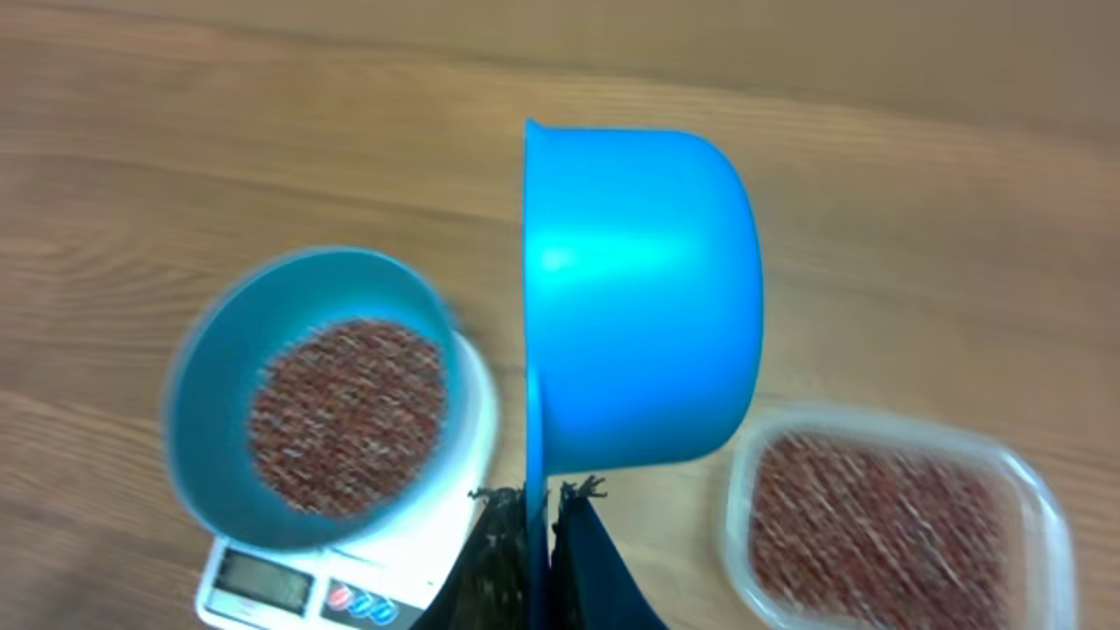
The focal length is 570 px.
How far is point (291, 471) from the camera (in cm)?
33.1
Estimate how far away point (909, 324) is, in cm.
38.8
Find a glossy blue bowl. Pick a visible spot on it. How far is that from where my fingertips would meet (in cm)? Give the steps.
Where the fingertips would meet: at (553, 520), depth: about 9.5 cm
Glossy blue bowl: at (328, 286), depth: about 35.3 cm
Forward = object depth - fingertip depth = 35.3 - 9.5 = 25.8 cm
Right of the fingertips: about -14.1 cm
Down from the fingertips: about -5.1 cm
Distance = sqrt(forward^2 + right^2 + down^2) = sqrt(25.8^2 + (-14.1)^2 + (-5.1)^2) = 29.8 cm
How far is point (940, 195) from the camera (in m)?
0.42
